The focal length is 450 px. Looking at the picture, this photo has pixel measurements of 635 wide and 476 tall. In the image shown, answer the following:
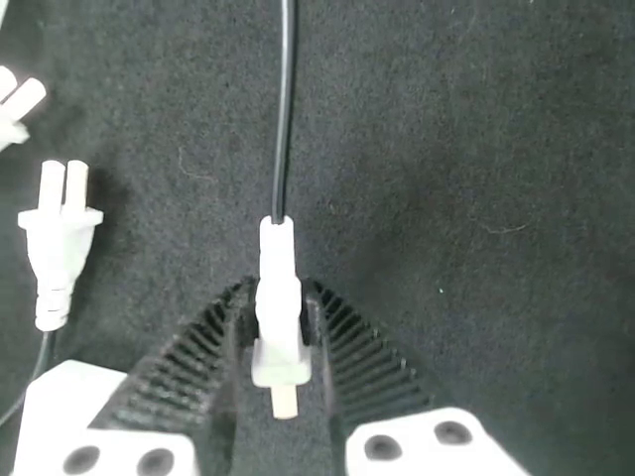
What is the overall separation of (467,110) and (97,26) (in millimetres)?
116

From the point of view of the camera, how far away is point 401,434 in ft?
0.249

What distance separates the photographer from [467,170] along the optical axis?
0.455 feet

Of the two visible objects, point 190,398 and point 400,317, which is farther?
point 400,317

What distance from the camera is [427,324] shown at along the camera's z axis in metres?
0.145

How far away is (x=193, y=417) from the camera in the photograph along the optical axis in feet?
0.266

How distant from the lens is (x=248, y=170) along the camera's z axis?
14.2cm

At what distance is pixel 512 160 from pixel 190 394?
0.112 meters

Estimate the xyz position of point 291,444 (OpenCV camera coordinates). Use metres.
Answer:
(-0.007, 0.072, 0.152)

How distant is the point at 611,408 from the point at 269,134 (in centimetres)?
14.0

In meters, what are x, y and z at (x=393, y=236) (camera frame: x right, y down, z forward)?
(0.026, 0.002, 0.142)

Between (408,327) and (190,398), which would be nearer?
(190,398)

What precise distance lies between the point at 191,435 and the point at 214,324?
0.032 m

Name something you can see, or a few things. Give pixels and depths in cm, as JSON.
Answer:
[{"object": "loose plug", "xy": [59, 238], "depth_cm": 13.4}, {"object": "dark table", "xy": [496, 148], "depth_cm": 13.8}]

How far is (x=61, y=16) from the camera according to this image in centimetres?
13.9

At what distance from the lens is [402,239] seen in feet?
0.467

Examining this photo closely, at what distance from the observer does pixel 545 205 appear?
13.9cm

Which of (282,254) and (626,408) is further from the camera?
(626,408)
